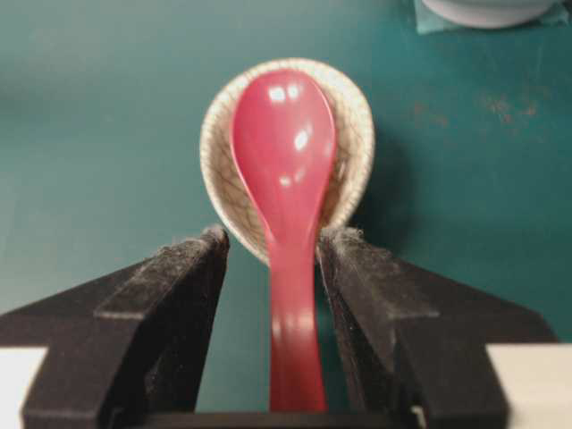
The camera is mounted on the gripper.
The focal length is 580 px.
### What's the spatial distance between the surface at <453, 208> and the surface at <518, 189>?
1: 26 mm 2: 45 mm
1: 26 mm

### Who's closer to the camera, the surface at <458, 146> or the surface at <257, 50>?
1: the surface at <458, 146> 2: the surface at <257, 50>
1: the surface at <458, 146>

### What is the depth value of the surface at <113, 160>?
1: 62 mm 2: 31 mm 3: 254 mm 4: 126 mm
3: 254 mm

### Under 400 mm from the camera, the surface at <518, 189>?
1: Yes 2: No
1: Yes

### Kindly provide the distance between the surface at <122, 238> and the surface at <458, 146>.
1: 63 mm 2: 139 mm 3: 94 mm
2: 139 mm

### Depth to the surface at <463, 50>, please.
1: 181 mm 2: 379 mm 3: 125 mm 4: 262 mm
4: 262 mm

